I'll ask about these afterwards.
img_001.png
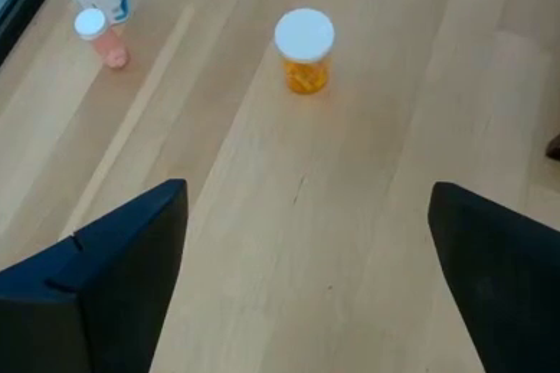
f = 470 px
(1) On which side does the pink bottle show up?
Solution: left
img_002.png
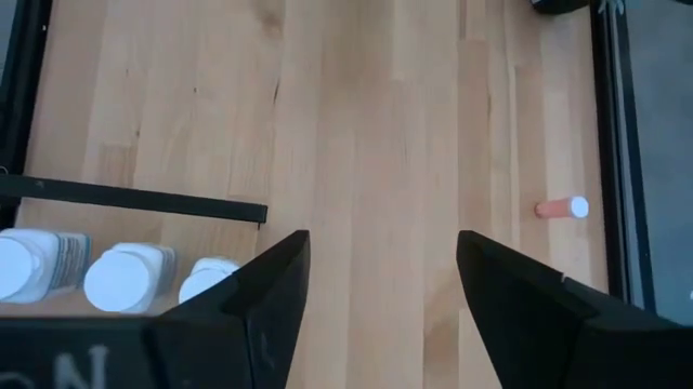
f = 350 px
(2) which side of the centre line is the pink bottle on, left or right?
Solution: right
